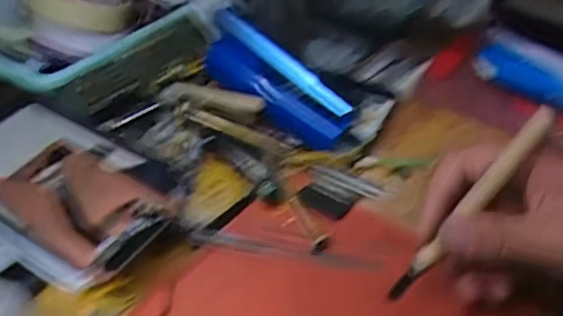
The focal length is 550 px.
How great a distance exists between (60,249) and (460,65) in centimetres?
39.3

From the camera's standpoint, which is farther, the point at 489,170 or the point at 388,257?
the point at 388,257

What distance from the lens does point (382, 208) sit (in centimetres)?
39.8

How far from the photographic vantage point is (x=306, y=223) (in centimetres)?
38.0

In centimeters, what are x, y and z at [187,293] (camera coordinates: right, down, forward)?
(-6.0, 8.7, 35.1)

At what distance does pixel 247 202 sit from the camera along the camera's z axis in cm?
39.3

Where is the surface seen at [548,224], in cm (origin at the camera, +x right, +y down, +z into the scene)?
(13.1, 3.3, 27.3)

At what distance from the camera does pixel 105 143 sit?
0.41 m

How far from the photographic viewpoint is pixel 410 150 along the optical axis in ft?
1.45

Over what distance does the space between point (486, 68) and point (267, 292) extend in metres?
0.31

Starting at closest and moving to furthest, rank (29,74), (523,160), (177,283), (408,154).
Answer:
(523,160) → (177,283) → (29,74) → (408,154)

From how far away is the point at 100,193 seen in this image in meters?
0.35

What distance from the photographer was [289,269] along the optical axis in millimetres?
358

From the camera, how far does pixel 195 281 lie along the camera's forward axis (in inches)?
13.99

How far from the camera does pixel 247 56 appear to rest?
1.426 ft

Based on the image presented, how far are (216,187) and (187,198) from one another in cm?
2.3

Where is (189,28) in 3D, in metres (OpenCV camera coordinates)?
(-0.074, -0.104, 0.445)

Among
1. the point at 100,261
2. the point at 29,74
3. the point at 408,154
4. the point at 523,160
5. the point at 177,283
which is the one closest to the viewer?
the point at 523,160

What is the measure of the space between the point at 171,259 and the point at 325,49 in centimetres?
39.5

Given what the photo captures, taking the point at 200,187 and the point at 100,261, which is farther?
the point at 200,187

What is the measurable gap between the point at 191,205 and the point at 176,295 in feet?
0.25

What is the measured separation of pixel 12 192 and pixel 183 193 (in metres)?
0.12

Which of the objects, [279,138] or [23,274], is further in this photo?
[279,138]
